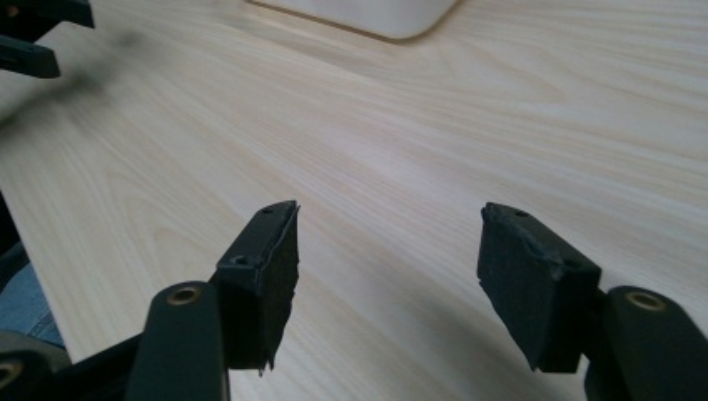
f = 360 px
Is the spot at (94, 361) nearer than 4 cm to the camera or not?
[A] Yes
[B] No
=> [B] No
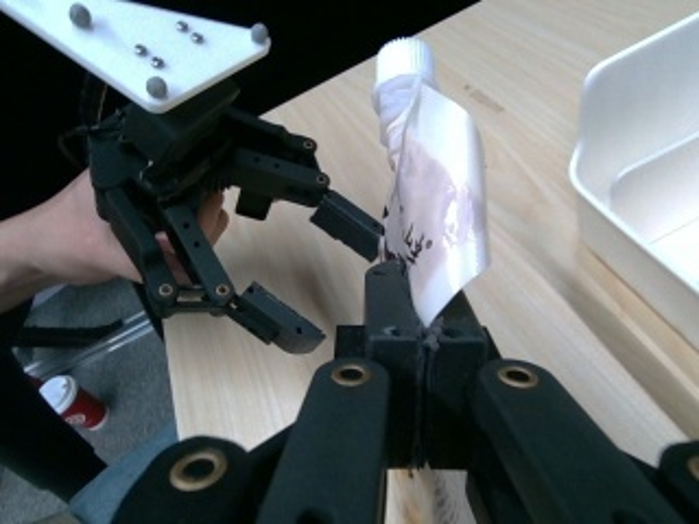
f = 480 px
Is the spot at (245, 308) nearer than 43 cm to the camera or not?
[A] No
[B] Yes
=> [B] Yes
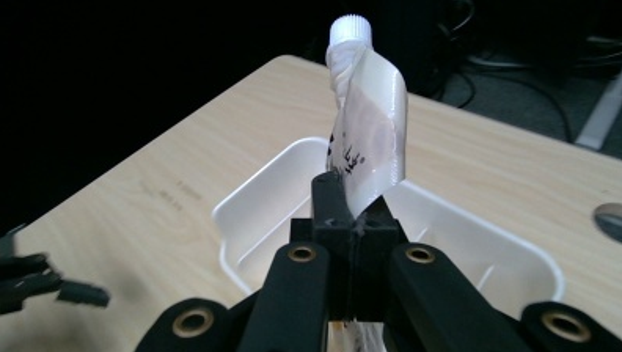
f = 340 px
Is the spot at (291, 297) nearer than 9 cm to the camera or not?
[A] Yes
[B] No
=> [A] Yes
